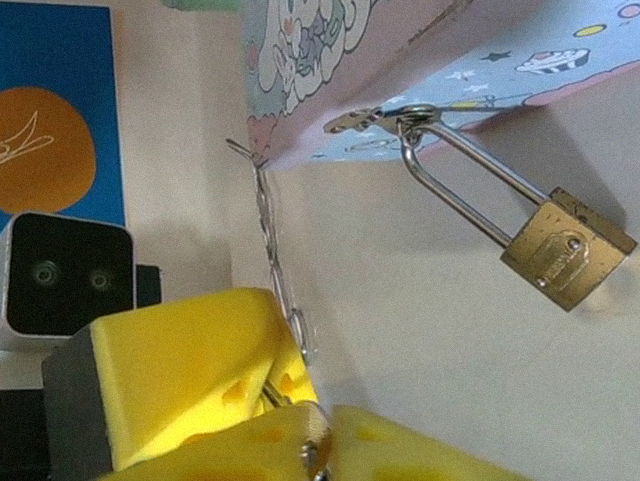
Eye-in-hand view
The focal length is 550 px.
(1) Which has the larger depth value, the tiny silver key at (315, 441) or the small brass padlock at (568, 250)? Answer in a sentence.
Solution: The small brass padlock is further.
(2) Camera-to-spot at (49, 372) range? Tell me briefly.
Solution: Estimated at 13 cm.
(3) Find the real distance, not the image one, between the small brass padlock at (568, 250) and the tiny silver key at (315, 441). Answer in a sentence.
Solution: I'd say 10 cm.
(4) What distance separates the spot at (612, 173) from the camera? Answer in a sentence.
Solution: I'd estimate 15 cm.
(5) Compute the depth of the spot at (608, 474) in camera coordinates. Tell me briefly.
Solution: Roughly 16 cm from the viewpoint.
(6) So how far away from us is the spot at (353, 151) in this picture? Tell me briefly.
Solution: About 22 cm from the camera.
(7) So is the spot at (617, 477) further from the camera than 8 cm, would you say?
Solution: Yes
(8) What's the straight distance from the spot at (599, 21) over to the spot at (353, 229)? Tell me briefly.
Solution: ~22 cm
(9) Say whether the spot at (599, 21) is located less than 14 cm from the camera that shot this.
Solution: Yes
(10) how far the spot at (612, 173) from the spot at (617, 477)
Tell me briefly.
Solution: Roughly 9 cm in a straight line.
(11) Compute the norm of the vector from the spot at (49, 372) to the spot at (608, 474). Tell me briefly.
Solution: About 16 cm, straight-line.
